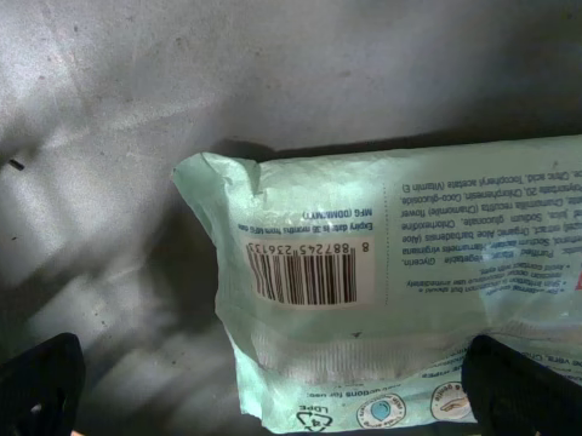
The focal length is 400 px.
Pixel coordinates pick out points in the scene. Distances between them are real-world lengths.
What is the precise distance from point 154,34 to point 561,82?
8.7 cm

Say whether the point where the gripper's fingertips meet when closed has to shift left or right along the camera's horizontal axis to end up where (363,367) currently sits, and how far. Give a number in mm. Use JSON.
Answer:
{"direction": "right", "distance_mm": 23}

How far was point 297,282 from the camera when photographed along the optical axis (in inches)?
3.41

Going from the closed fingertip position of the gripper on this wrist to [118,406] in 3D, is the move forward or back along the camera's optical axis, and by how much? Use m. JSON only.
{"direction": "forward", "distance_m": 0.031}

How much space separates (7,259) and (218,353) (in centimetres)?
6.4

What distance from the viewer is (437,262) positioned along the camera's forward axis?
85mm

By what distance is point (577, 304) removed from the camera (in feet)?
0.288

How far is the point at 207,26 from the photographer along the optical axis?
0.081m

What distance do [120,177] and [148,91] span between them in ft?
0.073

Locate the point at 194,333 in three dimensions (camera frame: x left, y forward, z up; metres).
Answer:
(0.028, 0.114, -0.034)

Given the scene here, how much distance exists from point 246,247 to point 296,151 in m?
0.025

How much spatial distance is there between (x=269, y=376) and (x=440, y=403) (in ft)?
0.145

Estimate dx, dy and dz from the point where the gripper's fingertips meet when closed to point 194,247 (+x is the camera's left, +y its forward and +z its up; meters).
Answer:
(0.019, 0.007, 0.026)

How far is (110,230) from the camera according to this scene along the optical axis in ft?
0.328

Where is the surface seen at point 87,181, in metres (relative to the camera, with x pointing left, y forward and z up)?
(0.050, 0.094, 0.009)

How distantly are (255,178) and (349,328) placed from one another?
0.133ft

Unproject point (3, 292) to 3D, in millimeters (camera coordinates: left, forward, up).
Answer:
(83, 108, -21)

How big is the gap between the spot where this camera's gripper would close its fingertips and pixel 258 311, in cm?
1.3

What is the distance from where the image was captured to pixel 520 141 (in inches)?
3.21

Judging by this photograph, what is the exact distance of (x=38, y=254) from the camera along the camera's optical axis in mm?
103

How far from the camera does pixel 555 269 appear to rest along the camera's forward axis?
84mm

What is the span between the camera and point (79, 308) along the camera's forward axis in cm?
11.0
